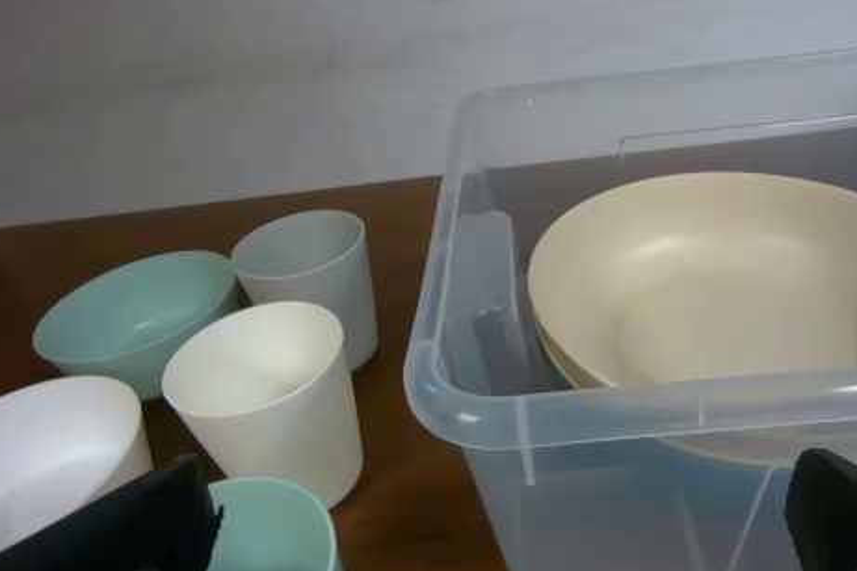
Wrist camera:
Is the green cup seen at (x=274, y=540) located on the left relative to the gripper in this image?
yes
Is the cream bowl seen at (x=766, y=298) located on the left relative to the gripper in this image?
no
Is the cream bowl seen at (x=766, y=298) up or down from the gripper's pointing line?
It's down.
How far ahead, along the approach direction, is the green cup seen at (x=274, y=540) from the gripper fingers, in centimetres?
Around 9.4 cm to go.
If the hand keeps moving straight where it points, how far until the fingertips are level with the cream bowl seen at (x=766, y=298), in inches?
Approximately 8.9 in.
